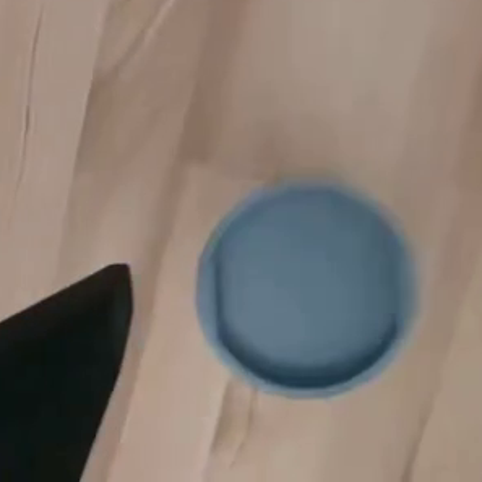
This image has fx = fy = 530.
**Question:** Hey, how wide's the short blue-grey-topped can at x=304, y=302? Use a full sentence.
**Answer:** For the short blue-grey-topped can at x=304, y=302, the width is 63 mm.

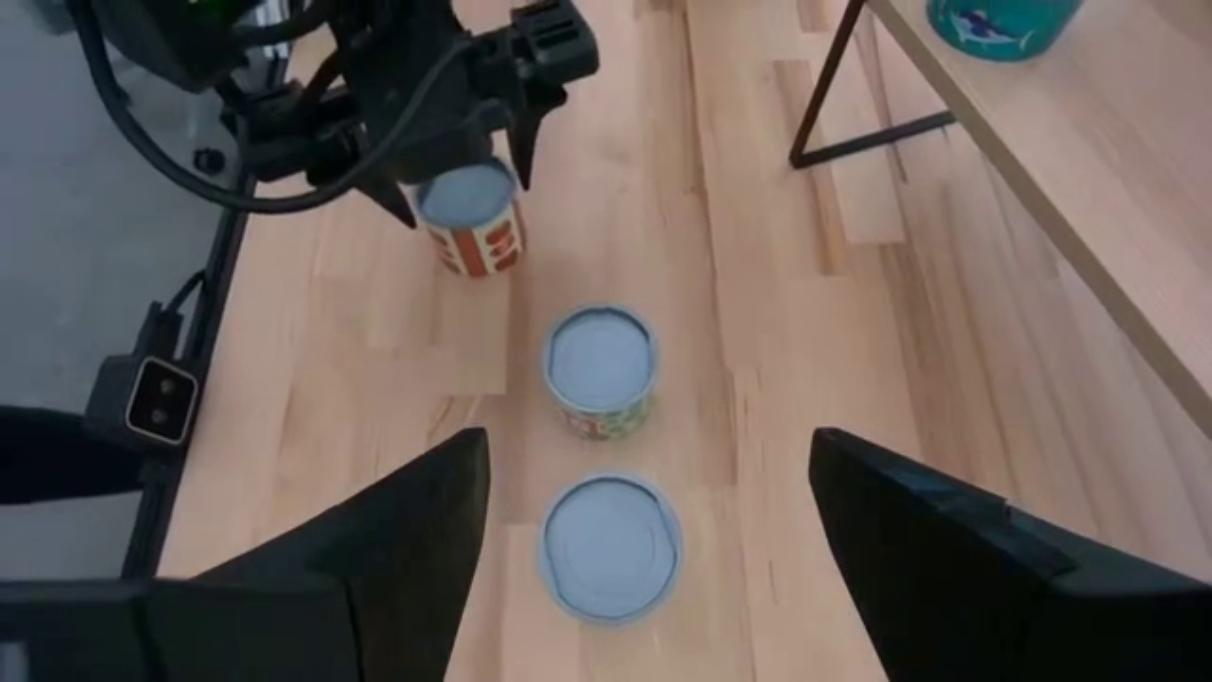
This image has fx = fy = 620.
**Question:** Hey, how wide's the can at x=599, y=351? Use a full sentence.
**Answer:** For the can at x=599, y=351, the width is 61 mm.

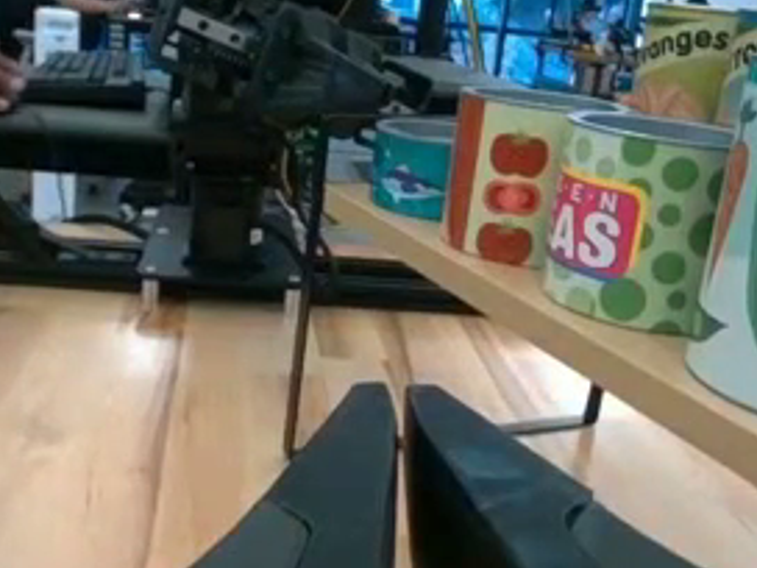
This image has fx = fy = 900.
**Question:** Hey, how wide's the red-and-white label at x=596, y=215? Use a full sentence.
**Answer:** For the red-and-white label at x=596, y=215, the width is 29 mm.

